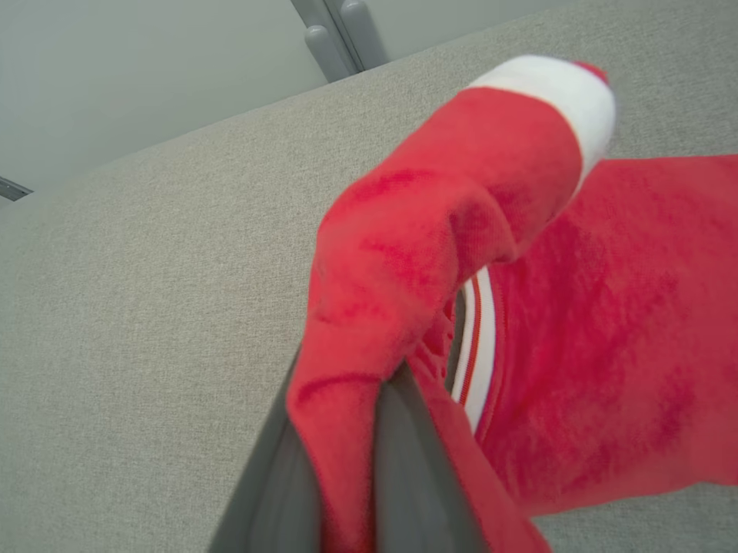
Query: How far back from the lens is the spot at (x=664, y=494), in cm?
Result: 15.6 centimeters
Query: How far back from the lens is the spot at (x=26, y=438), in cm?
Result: 26.4 centimeters
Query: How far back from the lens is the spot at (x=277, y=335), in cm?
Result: 21.3 centimeters
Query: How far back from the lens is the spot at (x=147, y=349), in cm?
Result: 23.9 centimeters
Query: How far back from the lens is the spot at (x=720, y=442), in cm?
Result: 14.2 centimeters
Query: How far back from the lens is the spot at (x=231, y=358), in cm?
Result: 21.9 centimeters
